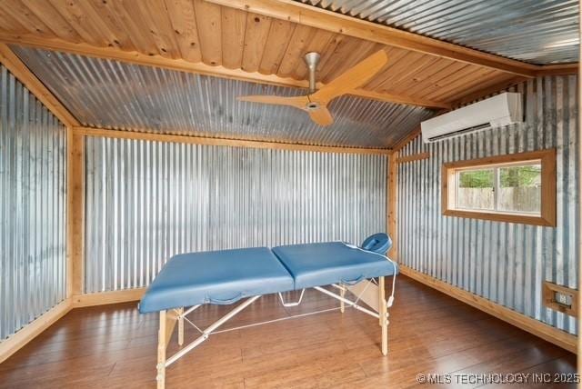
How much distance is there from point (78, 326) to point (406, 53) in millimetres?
4649

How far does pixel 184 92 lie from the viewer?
8.54ft

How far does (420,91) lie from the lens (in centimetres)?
288

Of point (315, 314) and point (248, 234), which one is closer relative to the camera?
point (315, 314)

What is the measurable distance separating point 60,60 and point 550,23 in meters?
4.02

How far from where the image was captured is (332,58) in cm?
214

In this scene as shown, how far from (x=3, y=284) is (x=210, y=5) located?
3013 mm

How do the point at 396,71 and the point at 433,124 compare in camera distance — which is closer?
the point at 396,71

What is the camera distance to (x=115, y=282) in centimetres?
319

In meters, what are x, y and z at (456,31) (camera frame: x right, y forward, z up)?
(1.30, 1.73, 1.28)

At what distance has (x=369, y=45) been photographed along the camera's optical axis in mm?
1952

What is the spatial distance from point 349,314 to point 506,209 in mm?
2504

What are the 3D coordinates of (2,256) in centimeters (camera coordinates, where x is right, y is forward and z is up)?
(-262, 200, -57)

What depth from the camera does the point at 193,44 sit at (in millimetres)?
1934

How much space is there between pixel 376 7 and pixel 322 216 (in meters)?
3.18

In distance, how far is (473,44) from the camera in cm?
190

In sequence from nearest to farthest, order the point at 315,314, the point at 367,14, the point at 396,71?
1. the point at 367,14
2. the point at 396,71
3. the point at 315,314

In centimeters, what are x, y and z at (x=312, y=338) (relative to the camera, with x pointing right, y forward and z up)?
(24, 242, -159)

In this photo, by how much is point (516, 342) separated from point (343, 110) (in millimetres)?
3347

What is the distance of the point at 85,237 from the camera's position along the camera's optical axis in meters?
3.11

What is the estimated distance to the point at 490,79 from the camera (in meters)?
2.60

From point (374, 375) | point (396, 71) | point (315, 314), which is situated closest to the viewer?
point (374, 375)

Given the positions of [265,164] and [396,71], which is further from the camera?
[265,164]
